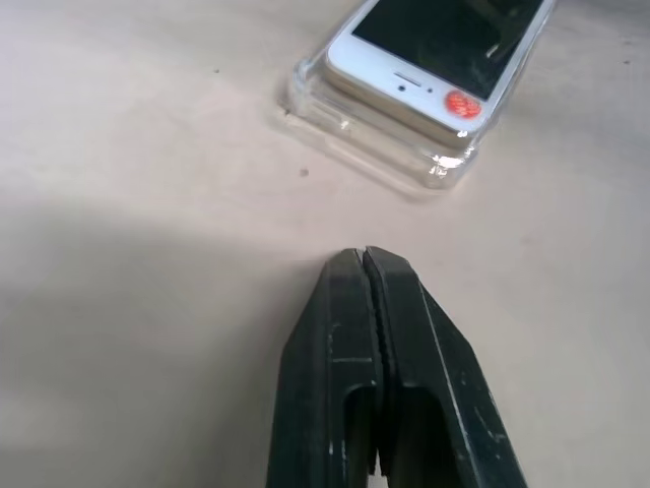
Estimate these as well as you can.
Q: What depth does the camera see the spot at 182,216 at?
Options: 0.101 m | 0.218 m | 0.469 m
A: 0.101 m
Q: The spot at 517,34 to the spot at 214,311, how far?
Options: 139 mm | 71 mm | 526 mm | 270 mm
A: 139 mm
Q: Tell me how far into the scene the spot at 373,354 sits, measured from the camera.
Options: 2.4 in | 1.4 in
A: 2.4 in
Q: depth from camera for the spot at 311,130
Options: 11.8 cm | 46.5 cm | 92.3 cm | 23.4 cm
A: 11.8 cm
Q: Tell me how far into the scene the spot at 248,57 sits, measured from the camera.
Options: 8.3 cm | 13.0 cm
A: 13.0 cm
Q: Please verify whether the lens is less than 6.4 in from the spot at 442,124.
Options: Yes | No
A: Yes
